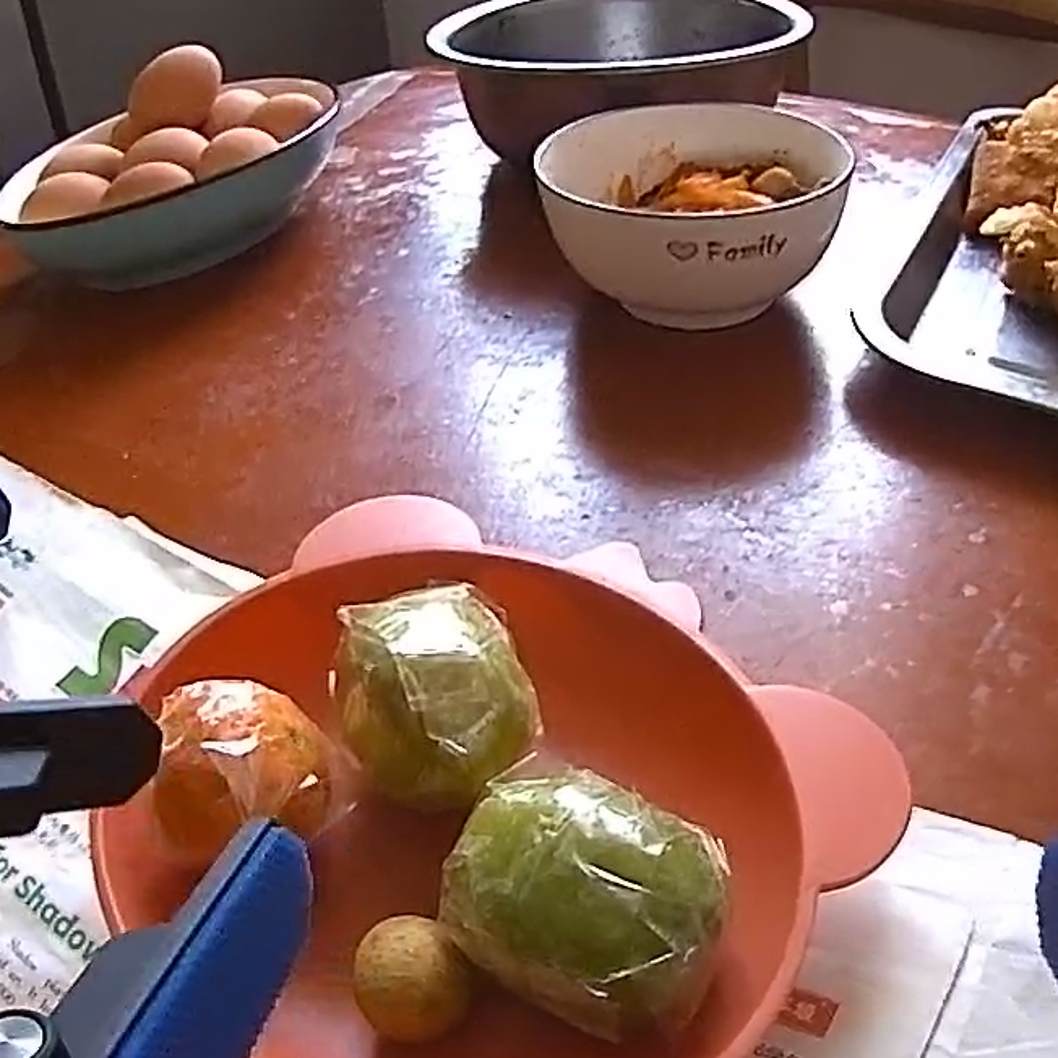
When the egg bowl at (166, 216) is dragged toward the photo's centre, which side of it leads, left or right?
Options: right | left
Answer: right
If you rescaled a life-size picture of the white food bowl at (693, 265) to the real size of the small brown fruit at (412, 974), would it get smaller?
Options: yes | no
Answer: yes
